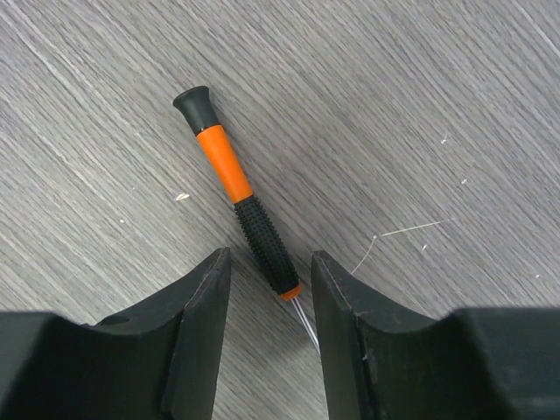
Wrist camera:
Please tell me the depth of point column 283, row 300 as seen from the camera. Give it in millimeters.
154 mm
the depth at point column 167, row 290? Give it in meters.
0.094 m
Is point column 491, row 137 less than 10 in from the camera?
yes
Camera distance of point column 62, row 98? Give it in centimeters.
14.3 cm
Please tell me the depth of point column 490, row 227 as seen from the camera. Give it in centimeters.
15.6 cm
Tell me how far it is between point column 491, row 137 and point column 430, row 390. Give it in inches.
5.8 in
